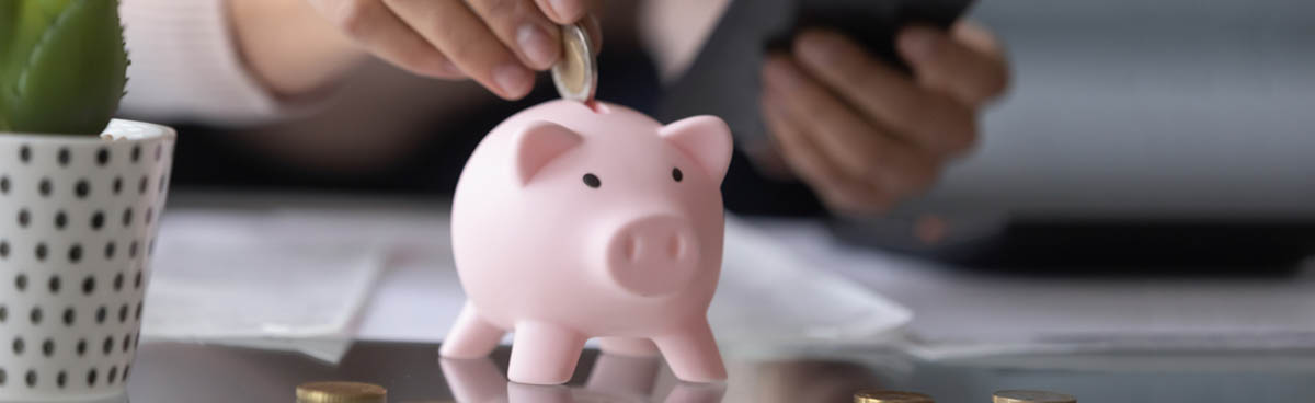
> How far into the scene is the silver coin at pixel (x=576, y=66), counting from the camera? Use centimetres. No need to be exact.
approx. 57cm
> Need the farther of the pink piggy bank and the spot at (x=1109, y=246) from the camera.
the spot at (x=1109, y=246)
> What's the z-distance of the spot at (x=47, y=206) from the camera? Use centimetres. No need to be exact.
approx. 48cm
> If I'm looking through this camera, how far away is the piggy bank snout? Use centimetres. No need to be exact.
approx. 53cm
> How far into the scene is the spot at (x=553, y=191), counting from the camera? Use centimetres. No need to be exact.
approx. 53cm
